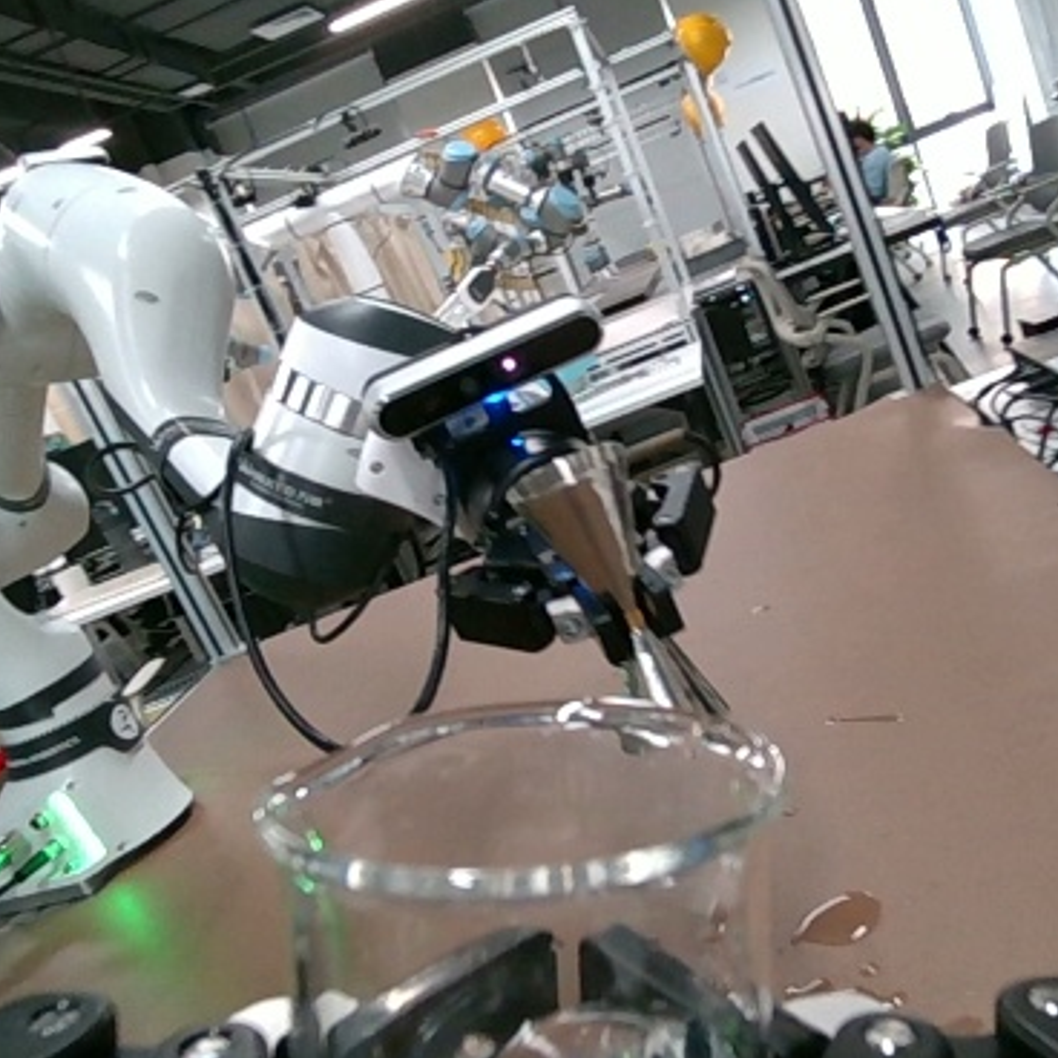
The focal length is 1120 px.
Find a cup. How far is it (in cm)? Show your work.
Location: (524, 884)
Edge pixels: (294, 954), (769, 954)
Size in the image = 769 - 294 = 475 px
Real size ≈ 4.7 cm
Depth = focal length * real size / size in the image = 1120 * 4.7 / 475 = 11.1 cm
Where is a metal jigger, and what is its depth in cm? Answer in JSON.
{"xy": [576, 501], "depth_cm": 45.3}
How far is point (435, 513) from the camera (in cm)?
52.5
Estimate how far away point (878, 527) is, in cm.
115.6
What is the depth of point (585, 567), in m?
0.46
